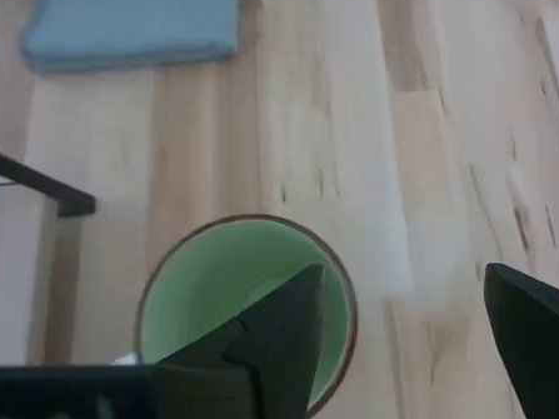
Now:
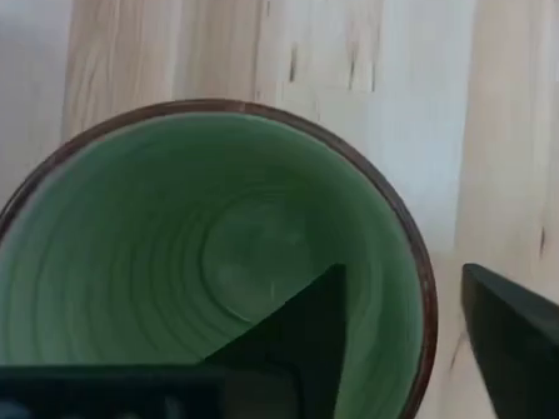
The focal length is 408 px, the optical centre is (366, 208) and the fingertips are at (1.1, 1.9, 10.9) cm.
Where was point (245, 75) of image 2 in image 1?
[255, 202]
